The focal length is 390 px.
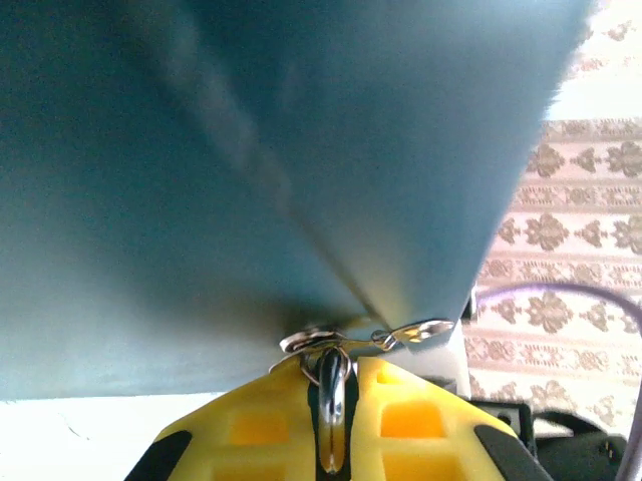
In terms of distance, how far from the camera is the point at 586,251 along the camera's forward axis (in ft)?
2.159

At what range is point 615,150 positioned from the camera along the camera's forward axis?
27.43 inches

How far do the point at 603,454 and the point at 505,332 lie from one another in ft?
1.608

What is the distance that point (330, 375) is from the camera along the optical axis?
7.5cm

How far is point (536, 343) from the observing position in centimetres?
63.3

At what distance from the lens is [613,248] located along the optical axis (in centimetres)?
64.9

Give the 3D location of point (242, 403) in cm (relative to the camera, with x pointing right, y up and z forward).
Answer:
(-1.5, -3.0, 7.3)

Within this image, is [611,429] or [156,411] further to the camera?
[611,429]

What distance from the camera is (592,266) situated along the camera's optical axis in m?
0.648

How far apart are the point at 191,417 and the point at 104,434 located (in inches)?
3.82

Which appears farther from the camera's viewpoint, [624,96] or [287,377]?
[624,96]

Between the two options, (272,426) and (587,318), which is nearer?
(272,426)

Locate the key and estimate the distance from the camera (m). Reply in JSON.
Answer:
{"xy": [332, 401], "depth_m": 0.072}

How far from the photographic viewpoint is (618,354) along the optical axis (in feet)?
1.968

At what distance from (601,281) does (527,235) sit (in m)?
0.133

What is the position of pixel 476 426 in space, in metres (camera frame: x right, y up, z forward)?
(0.025, -0.030, 0.064)

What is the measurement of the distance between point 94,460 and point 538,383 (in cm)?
65.5

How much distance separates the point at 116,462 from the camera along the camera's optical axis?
14.3 cm
